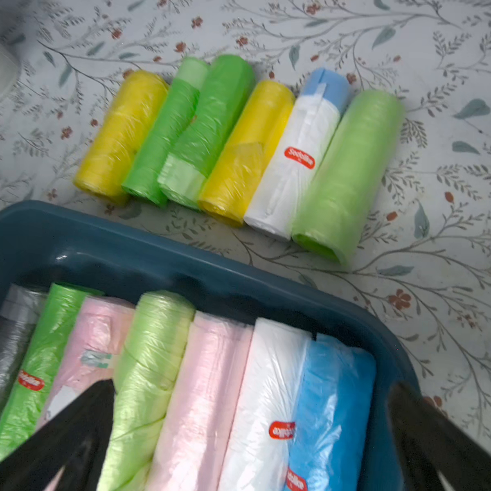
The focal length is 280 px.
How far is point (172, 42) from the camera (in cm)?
35.6
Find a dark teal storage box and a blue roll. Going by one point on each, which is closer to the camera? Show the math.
Dark teal storage box: at (126, 238), depth ≈ 20.8 cm
Blue roll: at (335, 404), depth ≈ 17.2 cm
Comparison: 17.2 < 20.8
Closer to the camera: blue roll
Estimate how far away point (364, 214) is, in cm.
21.3
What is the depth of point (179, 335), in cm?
21.1
